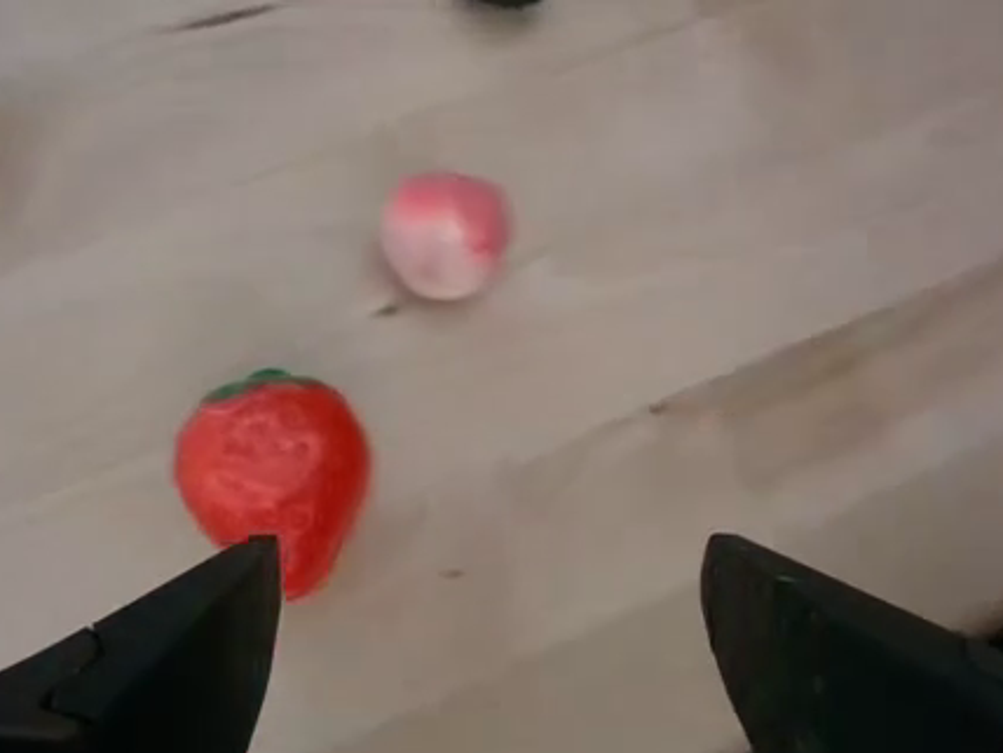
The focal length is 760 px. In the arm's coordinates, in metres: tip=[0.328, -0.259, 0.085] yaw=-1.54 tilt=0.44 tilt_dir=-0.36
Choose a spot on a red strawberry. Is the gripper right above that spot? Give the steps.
Red strawberry: at (270, 472)
Where the gripper would land: (386, 523)
Error right in the picture ≈ -0.029 m
Error up in the picture ≈ 0.013 m
Picture right, in the arm's axes = (cos(yaw), sin(yaw)) = (cos(-1.54), sin(-1.54)) = (0.031, -1.000)
Picture up, in the arm's axes = (-sin(yaw), cos(yaw)) = (1.000, 0.031)
Move = error right * picture right + error up * picture up = -0.029 * (0.031, -1.000) + 0.013 * (1.000, 0.031) = (0.012, 0.029) m
Goal = tip + move = (0.328, -0.259) + (0.012, 0.029) = (0.340, -0.230) m
Distance to move = sqrt(0.012^2 + 0.029^2) = 0.031 m
Lined up (within 0.02 m)? 0.031 >= 0.02, so no
